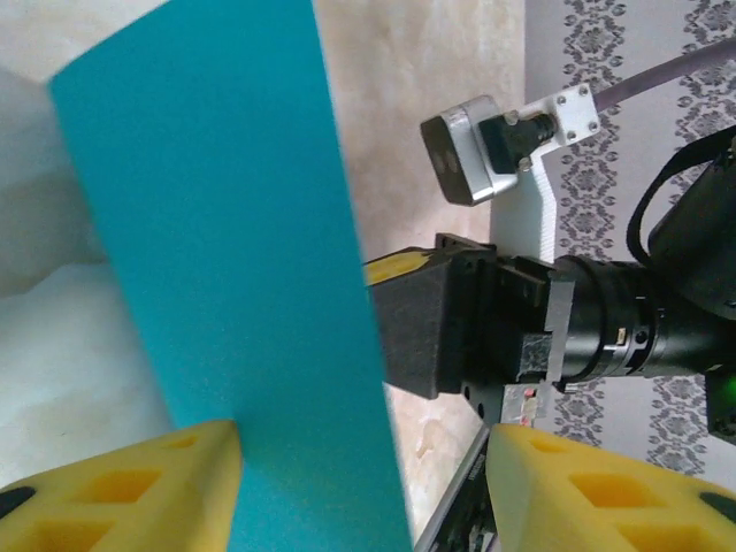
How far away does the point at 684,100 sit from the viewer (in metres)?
0.550

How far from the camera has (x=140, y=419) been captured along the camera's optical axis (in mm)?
142

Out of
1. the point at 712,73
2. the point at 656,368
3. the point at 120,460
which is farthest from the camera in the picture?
the point at 712,73

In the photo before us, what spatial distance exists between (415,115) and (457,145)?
13.0cm

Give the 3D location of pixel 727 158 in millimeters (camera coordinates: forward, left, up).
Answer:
(161, -132, 44)

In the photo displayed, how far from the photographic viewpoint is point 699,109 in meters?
0.545

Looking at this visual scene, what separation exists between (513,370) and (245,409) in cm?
11.0

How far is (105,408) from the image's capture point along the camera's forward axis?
13.2 centimetres

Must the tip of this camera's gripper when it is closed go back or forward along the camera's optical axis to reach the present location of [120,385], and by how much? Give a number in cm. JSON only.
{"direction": "forward", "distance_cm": 4.2}

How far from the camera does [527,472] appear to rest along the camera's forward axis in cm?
7.4

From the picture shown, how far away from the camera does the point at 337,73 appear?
22.2cm

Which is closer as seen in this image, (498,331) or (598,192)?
(498,331)

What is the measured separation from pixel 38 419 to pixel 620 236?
678 mm

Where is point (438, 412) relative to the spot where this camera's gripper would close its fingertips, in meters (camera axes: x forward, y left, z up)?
(0.276, -0.063, -0.074)

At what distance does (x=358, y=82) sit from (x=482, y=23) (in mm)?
243

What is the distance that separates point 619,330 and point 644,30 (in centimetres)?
54.5

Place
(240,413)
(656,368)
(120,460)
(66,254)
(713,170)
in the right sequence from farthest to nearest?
1. (656,368)
2. (713,170)
3. (66,254)
4. (240,413)
5. (120,460)

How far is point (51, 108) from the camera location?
4.52 inches

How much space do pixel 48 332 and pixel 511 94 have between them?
519 millimetres

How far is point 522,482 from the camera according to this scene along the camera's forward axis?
76 mm

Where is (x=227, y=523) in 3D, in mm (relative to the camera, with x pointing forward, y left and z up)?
(87, 26, -47)

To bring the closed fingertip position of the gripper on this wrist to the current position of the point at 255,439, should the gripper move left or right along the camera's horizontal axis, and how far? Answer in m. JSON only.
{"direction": "left", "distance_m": 0.023}

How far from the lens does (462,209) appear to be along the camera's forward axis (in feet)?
1.286

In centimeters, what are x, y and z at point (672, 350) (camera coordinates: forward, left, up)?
(20.0, -13.9, -3.1)

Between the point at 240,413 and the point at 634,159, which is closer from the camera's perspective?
the point at 240,413

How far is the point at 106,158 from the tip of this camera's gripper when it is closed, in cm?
8.6
